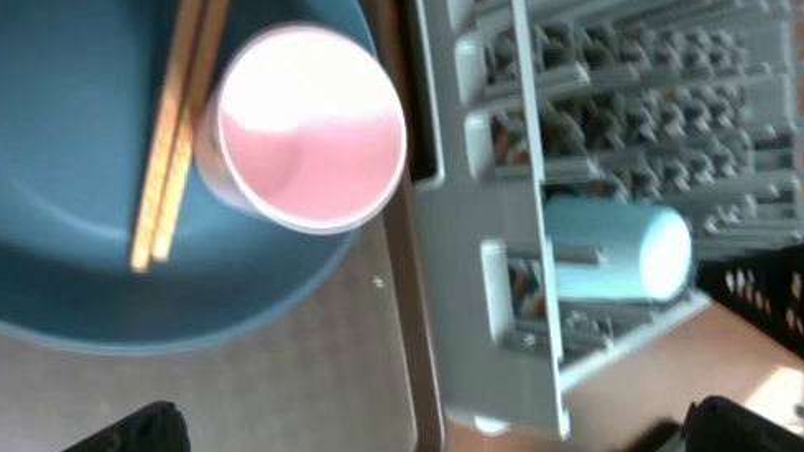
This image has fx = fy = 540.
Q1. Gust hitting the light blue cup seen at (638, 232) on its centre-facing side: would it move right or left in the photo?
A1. Right

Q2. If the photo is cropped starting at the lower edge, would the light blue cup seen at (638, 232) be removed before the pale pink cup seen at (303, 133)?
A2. Yes

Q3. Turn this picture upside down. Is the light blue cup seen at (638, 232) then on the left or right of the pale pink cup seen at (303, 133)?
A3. Left

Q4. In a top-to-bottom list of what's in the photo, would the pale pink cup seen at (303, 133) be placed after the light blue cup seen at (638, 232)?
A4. No

